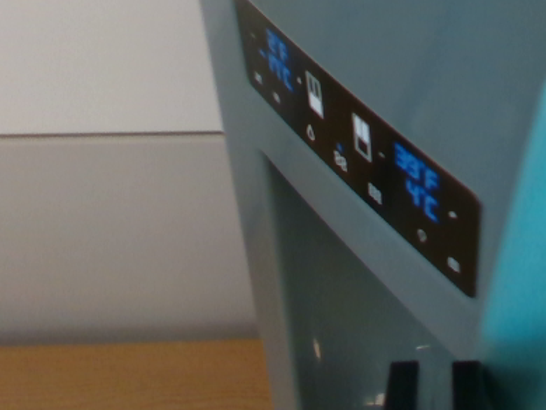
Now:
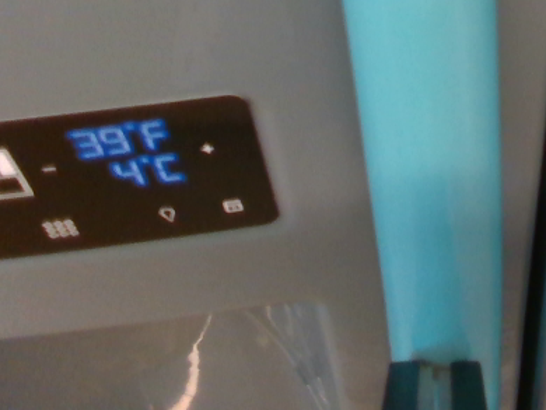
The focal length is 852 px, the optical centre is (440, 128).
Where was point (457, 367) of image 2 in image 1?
on the gripper
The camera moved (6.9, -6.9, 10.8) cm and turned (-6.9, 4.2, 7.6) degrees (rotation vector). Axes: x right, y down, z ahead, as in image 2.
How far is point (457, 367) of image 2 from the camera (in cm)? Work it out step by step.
In image 1: it moves with the camera, so can't triangulate
Depth ≈ 14.6 cm
